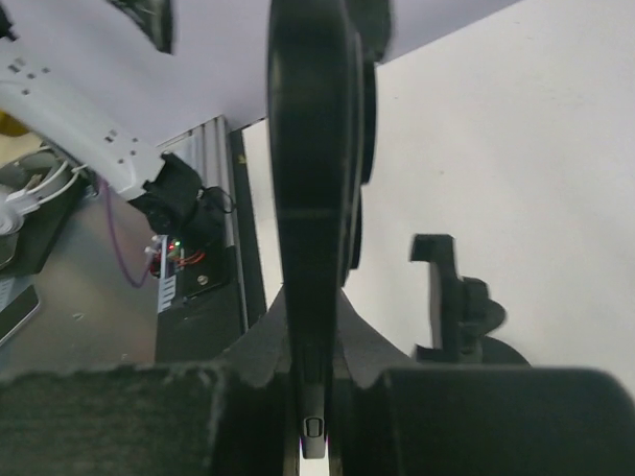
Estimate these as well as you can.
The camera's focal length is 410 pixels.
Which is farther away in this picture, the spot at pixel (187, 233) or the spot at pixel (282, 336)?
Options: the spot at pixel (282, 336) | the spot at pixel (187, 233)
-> the spot at pixel (187, 233)
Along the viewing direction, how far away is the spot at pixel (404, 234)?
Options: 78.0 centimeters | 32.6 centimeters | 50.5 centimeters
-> 50.5 centimeters
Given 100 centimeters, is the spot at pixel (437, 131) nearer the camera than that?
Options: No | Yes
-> Yes
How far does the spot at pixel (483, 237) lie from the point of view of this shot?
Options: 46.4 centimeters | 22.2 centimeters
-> 46.4 centimeters
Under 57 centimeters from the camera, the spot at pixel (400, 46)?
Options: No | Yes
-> No
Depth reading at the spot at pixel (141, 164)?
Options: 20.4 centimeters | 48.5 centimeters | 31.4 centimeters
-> 48.5 centimeters
